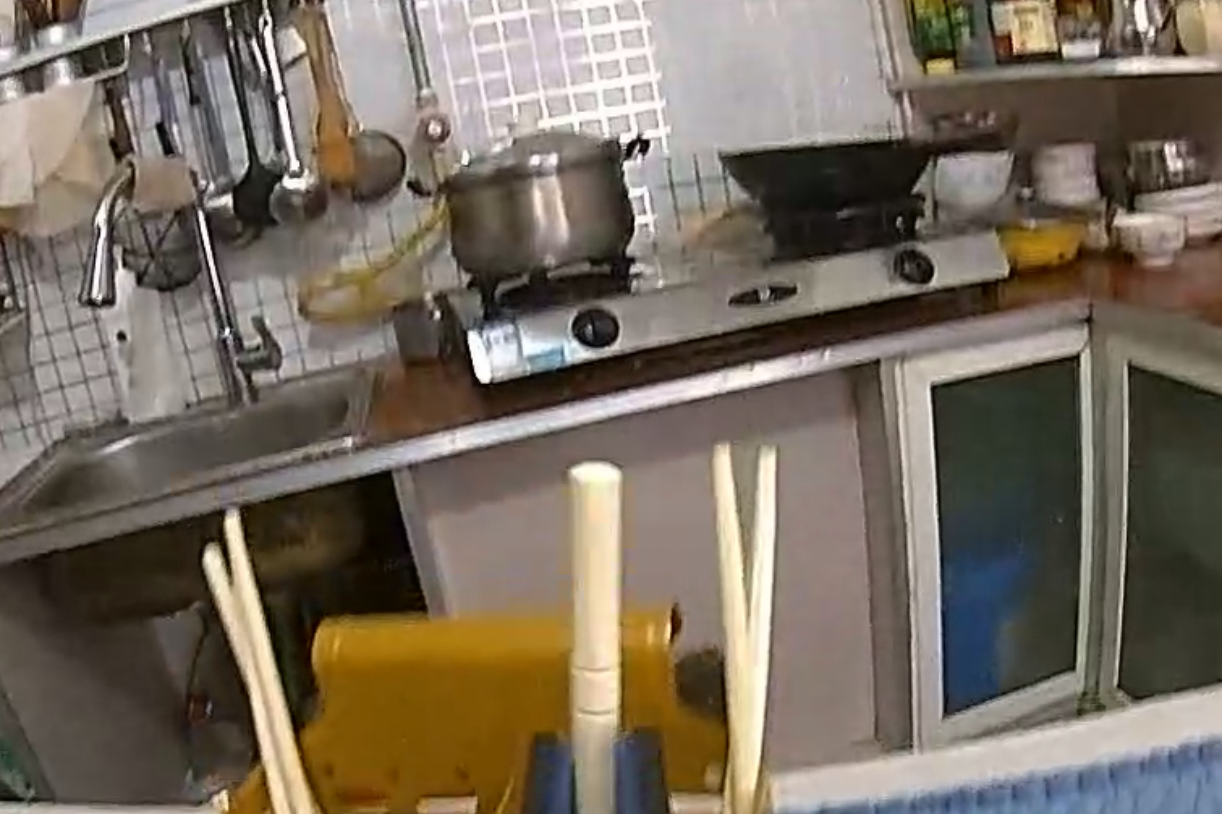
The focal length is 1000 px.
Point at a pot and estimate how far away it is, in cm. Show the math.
Position in the image: (534, 206)
Edge pixels: (449, 219), (627, 187)
Size in the image = sqrt((627 - 449)**2 + (219 - 187)**2) = 181 px
Actual size ~ 23.2 cm
Depth = focal length * actual size / size in the image = 1000 * 23.2 / 181 = 128.2 cm
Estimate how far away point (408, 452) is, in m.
1.064
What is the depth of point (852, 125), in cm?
164.1
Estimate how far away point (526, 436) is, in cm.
112.5
